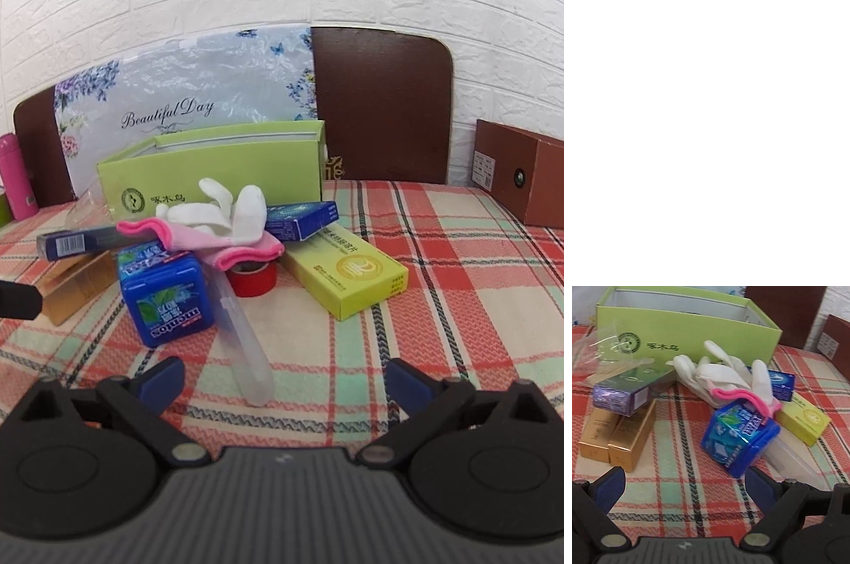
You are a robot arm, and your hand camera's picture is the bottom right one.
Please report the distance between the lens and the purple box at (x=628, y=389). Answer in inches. About 8.4 inches.
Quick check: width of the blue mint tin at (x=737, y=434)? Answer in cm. About 6.0 centimeters.
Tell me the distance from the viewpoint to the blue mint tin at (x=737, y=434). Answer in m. About 0.216 meters.
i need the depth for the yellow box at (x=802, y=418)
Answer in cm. About 31.2 centimeters.
